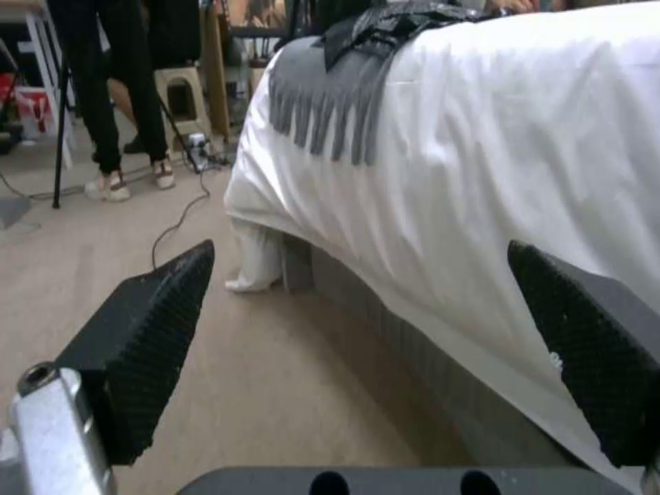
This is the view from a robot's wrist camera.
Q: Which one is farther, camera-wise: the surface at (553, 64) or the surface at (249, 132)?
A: the surface at (249, 132)
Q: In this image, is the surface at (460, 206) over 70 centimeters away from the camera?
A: no
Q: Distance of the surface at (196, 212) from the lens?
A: 165.1 centimeters
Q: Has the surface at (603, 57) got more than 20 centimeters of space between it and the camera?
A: yes
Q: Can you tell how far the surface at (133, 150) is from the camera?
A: 246.2 centimeters
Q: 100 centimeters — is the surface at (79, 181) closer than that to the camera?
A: no
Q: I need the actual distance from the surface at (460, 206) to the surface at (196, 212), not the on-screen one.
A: 150.9 centimeters
